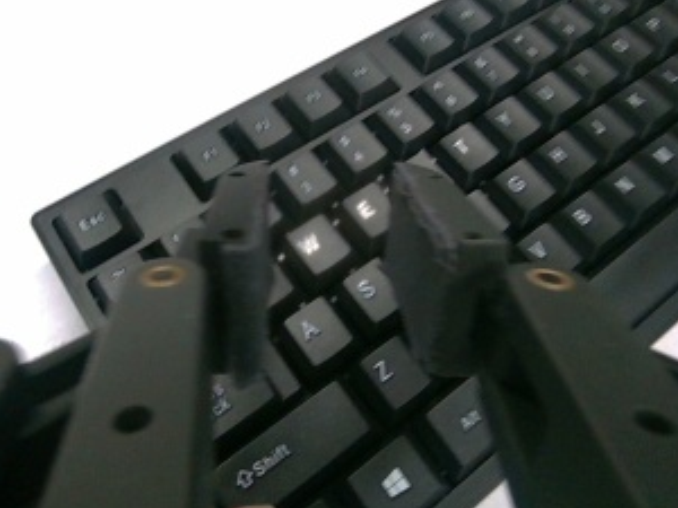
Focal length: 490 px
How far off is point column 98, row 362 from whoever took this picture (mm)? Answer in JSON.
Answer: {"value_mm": 58}
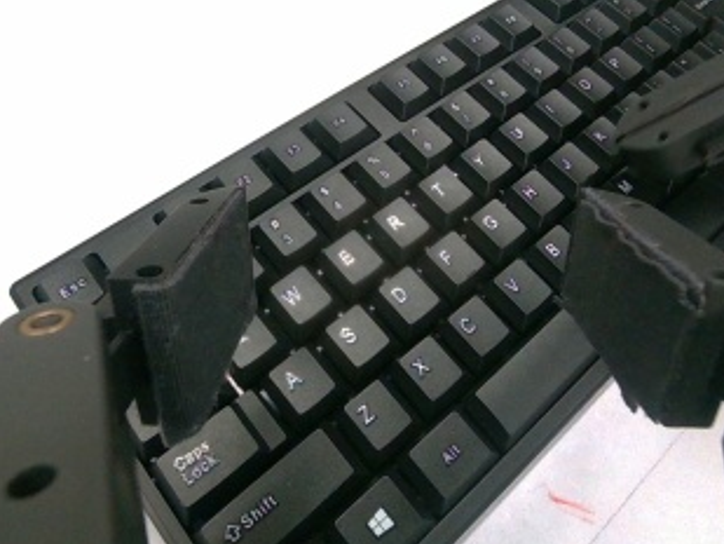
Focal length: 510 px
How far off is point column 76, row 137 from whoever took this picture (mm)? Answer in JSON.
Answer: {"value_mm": 186}
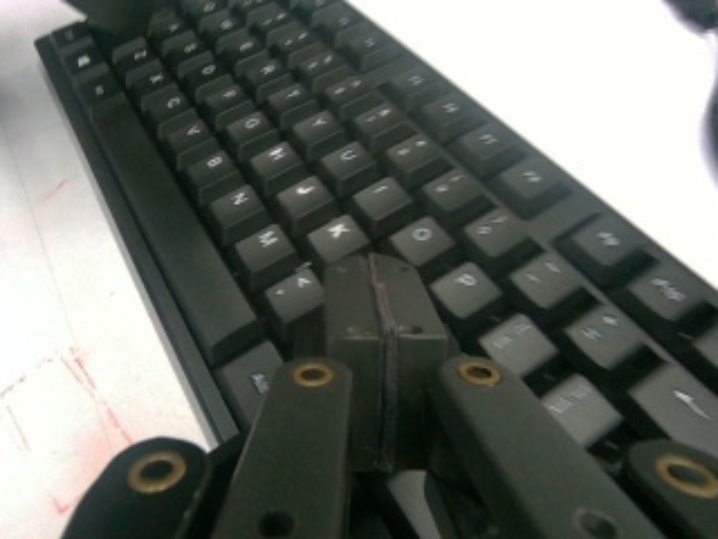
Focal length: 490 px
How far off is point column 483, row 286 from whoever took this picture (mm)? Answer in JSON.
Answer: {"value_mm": 130}
